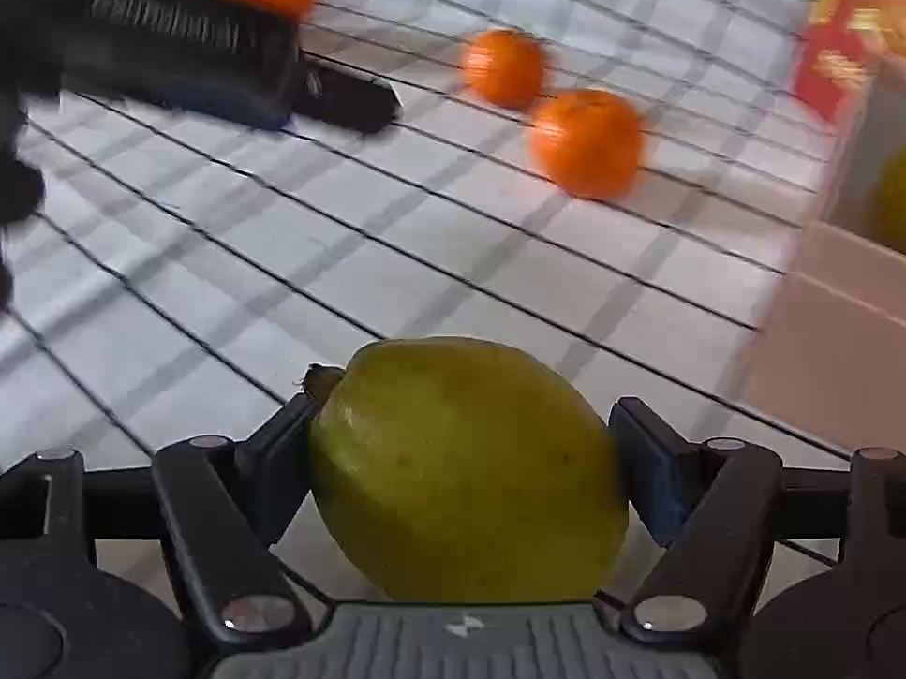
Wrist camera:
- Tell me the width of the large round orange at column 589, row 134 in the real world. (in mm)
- 47 mm
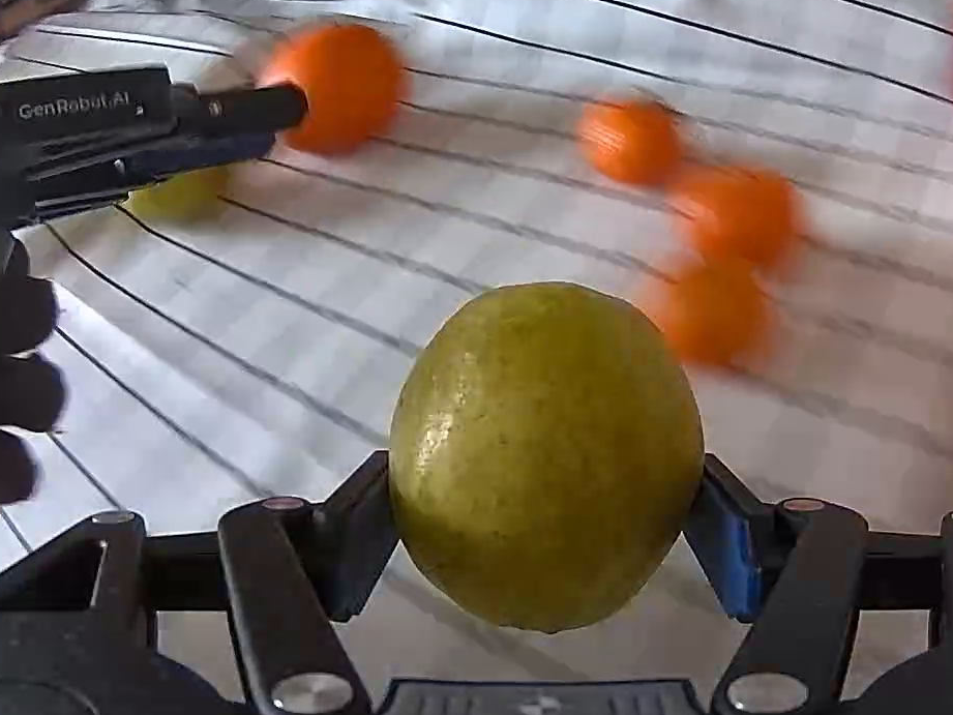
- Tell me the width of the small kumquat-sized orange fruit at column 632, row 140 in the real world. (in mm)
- 46 mm
